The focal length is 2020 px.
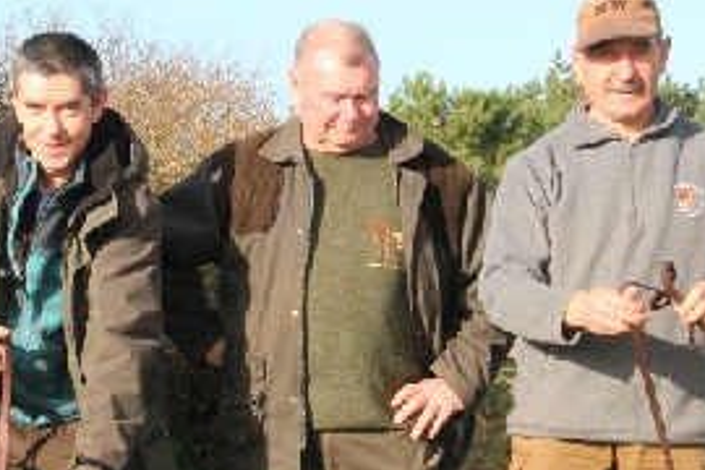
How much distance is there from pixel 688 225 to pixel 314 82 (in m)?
1.22

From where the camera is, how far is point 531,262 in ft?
20.2

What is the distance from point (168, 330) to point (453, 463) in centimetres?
103

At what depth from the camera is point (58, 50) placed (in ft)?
18.9

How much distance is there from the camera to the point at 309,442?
6.37 metres

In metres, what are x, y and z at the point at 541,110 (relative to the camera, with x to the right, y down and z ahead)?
(3.05, -2.00, 32.95)

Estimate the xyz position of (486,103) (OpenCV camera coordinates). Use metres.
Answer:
(2.14, -2.10, 32.54)

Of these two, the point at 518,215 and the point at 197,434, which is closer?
the point at 518,215

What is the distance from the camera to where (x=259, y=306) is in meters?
6.39

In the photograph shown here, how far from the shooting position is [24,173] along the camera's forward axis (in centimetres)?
588

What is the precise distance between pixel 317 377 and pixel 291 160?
0.69 m

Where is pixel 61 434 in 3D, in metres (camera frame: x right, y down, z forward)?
(-0.86, 0.59, 5.89)

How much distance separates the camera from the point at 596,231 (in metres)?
6.10

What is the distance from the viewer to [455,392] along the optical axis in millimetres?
6320

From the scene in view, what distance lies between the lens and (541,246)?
6.15 m

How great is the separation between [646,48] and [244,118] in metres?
32.2

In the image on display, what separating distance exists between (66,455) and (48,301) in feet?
1.50

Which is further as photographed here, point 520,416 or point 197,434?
point 197,434

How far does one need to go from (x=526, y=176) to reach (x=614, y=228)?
0.32 metres

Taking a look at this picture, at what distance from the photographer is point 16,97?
5818mm
